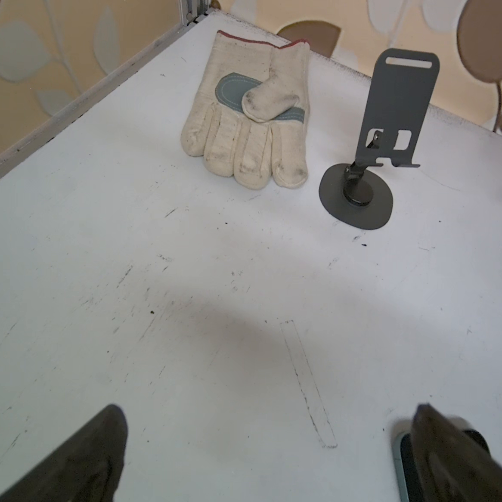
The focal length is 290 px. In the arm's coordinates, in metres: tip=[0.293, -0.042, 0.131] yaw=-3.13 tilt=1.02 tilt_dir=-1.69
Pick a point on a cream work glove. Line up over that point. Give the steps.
Cream work glove: at (251, 129)
Going straight down, the gripper lands at: (234, 430)
Gap right in the image ≈ 0.000 m
Gap up in the image ≈ 0.267 m
Image right, in the arm's axes = (cos(yaw), sin(yaw)) = (cos(-3.13), sin(-3.13)) = (-1.000, -0.012)
Image up, in the arm's axes = (-sin(yaw), cos(yaw)) = (0.012, -1.000)
Move = gap right * image right + gap up * image up = 0.000 * (-1.000, -0.012) + 0.267 * (0.012, -1.000) = (0.003, -0.267) m
New position = tip + move = (0.293, -0.042) + (0.003, -0.267) = (0.296, -0.309) m
Length of the move = sqrt(0.003^2 + (-0.267)^2) = 0.267 m
Already lined up (within 0.02 m)? 0.267 >= 0.02, so no
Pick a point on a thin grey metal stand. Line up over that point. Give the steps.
Thin grey metal stand: at (402, 89)
Going straight down, the gripper lands at: (234, 430)
Gap right in the image ≈ 0.114 m
Gap up in the image ≈ 0.228 m
Image right, in the arm's axes = (cos(yaw), sin(yaw)) = (cos(-3.13), sin(-3.13)) = (-1.000, -0.012)
Image up, in the arm's axes = (-sin(yaw), cos(yaw)) = (0.012, -1.000)
Move = gap right * image right + gap up * image up = 0.114 * (-1.000, -0.012) + 0.228 * (0.012, -1.000) = (-0.111, -0.229) m
New position = tip + move = (0.293, -0.042) + (-0.111, -0.229) = (0.182, -0.271) m
Length of the move = sqrt((-0.111)^2 + (-0.229)^2) = 0.254 m
Already lined up (within 0.02 m)? 0.254 >= 0.02, so no
